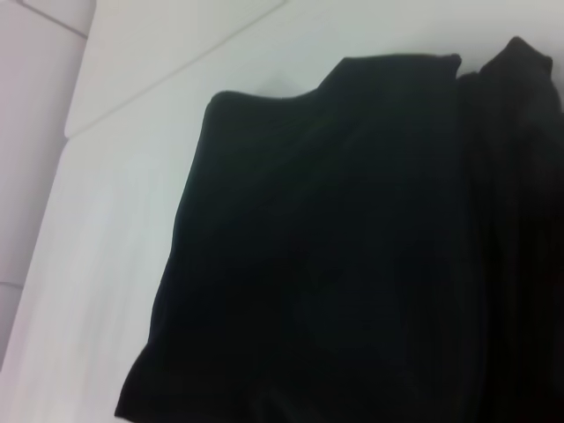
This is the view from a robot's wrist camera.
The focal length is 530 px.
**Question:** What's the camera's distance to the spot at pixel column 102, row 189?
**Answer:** 602 mm

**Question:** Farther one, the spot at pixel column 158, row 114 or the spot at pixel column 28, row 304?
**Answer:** the spot at pixel column 28, row 304

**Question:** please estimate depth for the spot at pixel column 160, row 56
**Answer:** 584 mm

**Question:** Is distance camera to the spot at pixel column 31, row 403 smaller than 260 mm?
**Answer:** no

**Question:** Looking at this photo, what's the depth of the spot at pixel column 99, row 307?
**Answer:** 517 mm

